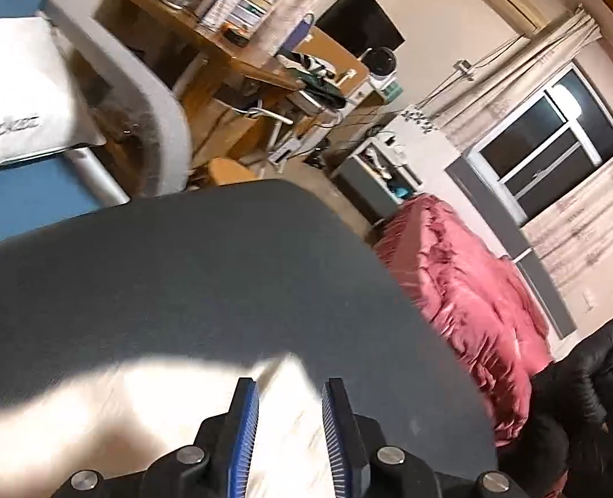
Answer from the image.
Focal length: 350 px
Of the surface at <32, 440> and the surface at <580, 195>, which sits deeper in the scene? surface at <580, 195>
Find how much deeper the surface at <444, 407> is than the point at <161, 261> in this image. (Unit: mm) 155
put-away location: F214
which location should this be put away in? it should be put away in F214.
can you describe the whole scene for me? the camera is tilted, looking over a dark surface with something pale on it and two gripper fingers at the bottom. behind it there's a messy wooden desk on the left and a shiny pink quilted cover on the right. a window with light patterned curtains is on the far wall, and the glass looks dark.
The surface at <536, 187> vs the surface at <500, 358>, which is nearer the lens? surface at <500, 358>
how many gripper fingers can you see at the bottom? two fingers
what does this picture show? it's a tilted view of a lived-in room with a dark surface up close, a cluttered wooden desk, a puffy pink cover and a window with curtains.
